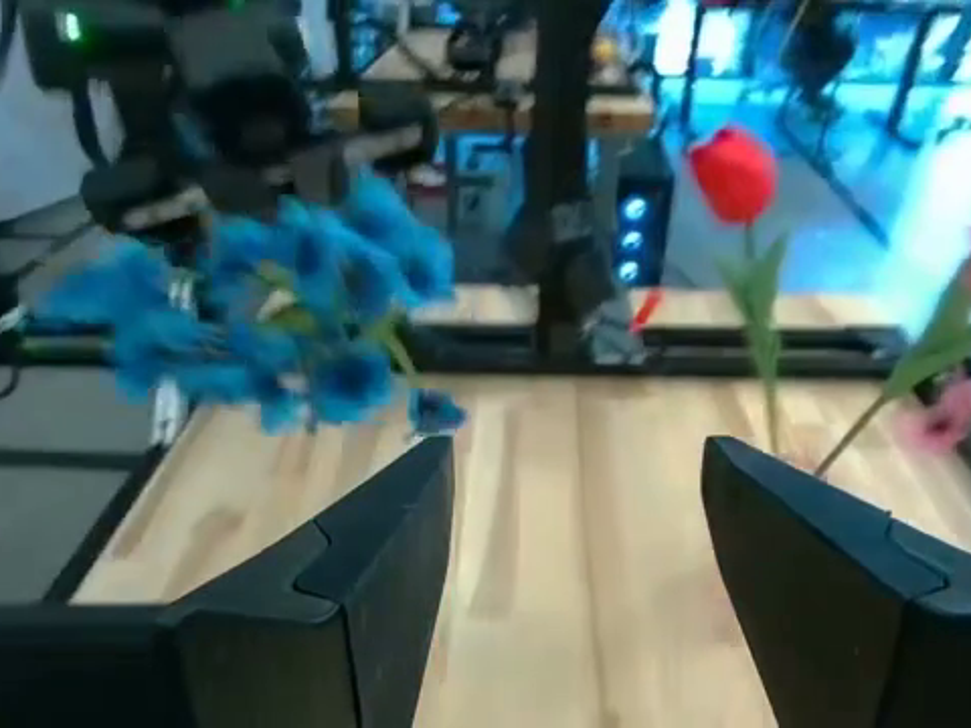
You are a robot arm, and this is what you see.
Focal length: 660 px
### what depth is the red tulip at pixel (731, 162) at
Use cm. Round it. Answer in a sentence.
Seen from the camera, the red tulip at pixel (731, 162) lies at a depth of 30 centimetres.

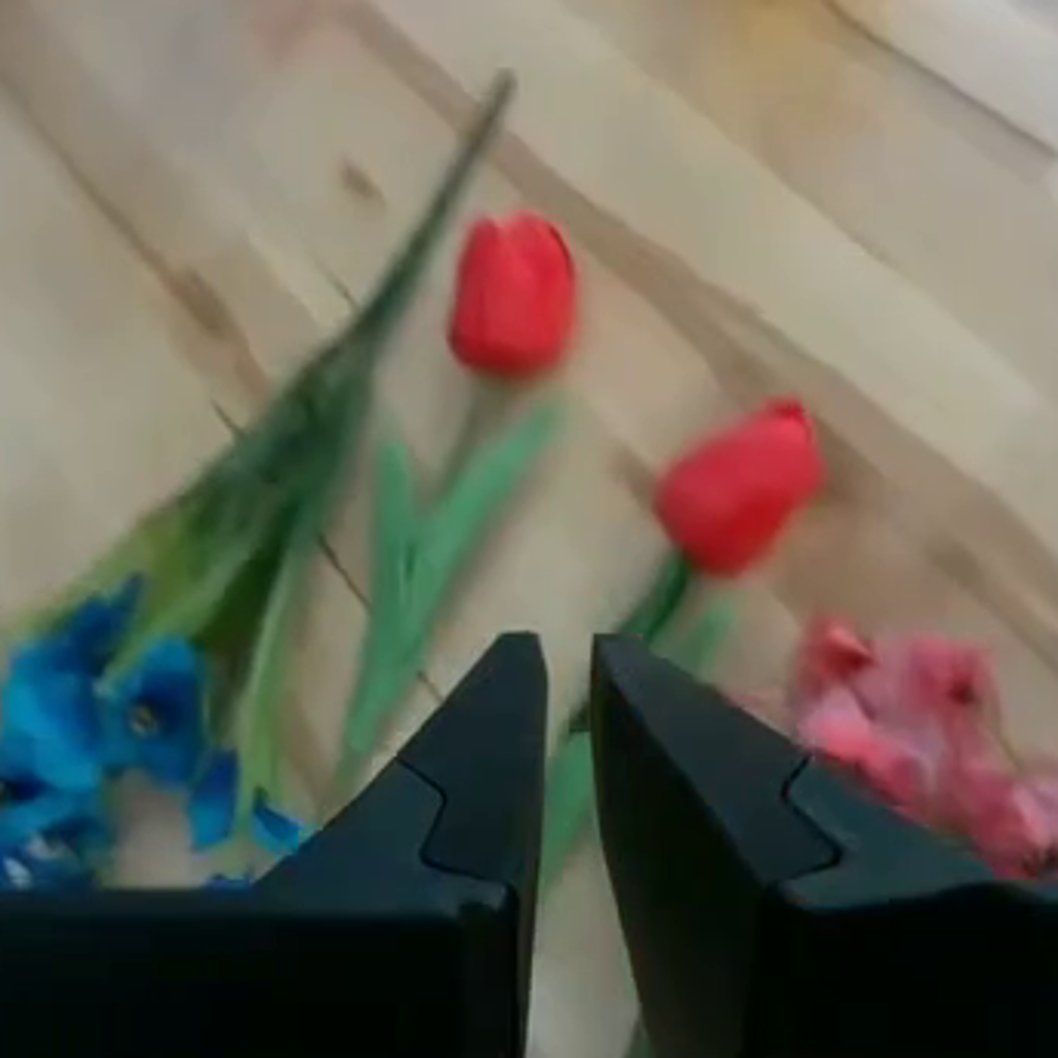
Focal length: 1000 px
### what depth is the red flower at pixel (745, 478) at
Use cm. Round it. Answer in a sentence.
Seen from the camera, the red flower at pixel (745, 478) lies at a depth of 24 centimetres.

